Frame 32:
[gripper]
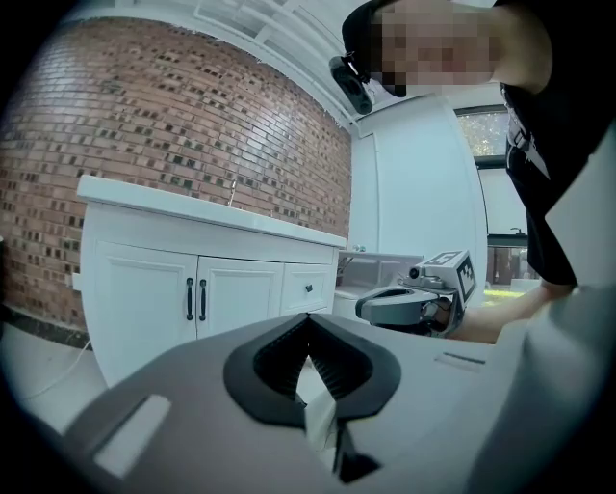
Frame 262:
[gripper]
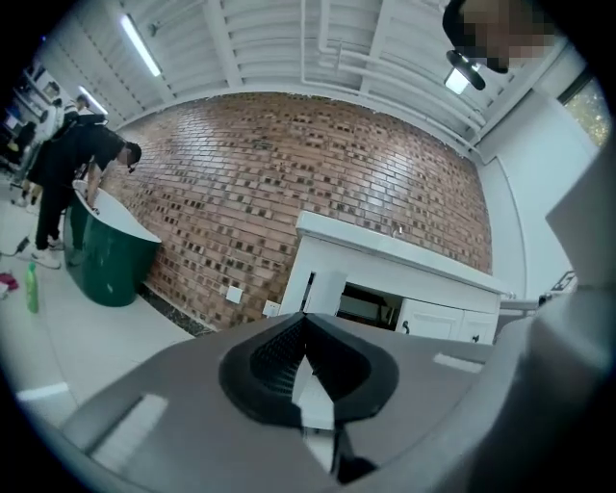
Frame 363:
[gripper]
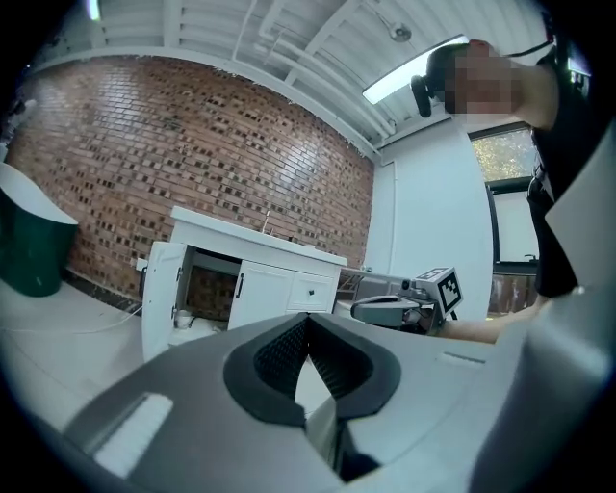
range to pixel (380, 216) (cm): 182
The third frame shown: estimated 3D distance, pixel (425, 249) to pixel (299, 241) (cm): 129
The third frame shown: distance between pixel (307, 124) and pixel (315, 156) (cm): 44
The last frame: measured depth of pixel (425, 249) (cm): 126
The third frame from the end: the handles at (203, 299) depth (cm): 34
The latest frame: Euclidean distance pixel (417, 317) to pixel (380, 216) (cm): 189
